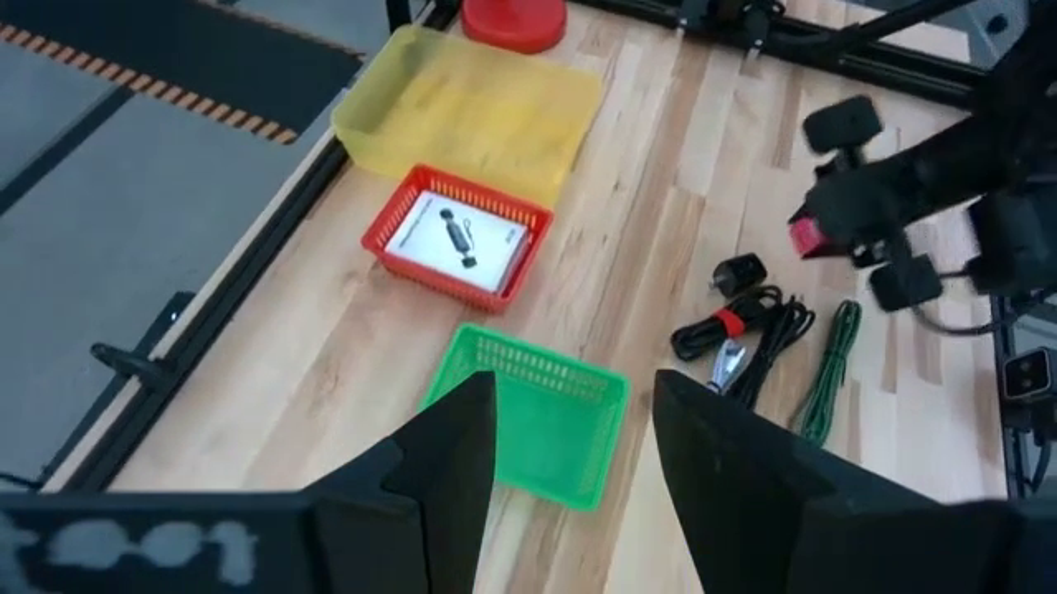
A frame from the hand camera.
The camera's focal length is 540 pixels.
The red basket at (x=426, y=180) — how wide is it in reality in inches?
5.9 inches
Would you say the red basket at (x=426, y=180) or the yellow bin at (x=459, y=106) is farther from the camera?
the yellow bin
